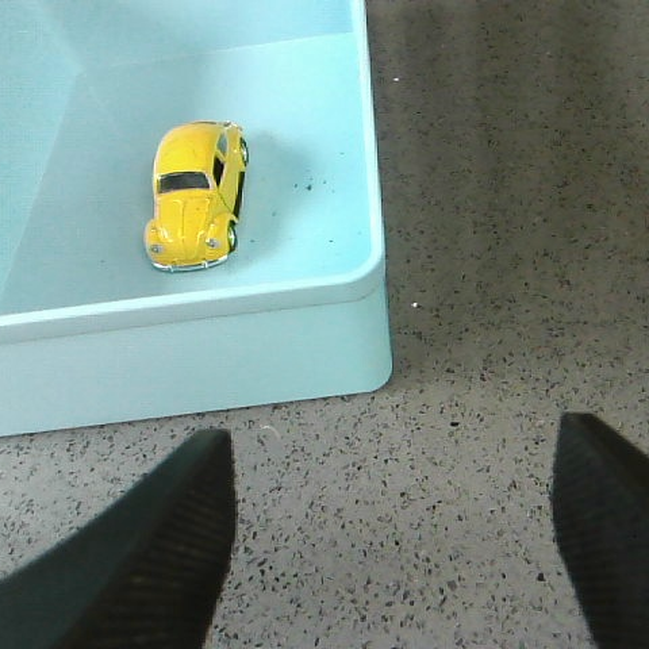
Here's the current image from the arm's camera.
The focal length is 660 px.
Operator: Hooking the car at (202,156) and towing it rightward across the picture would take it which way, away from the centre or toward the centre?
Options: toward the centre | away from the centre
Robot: toward the centre
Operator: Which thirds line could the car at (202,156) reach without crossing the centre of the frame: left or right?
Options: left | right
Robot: left
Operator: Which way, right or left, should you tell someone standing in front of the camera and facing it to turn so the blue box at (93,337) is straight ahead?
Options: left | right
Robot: right
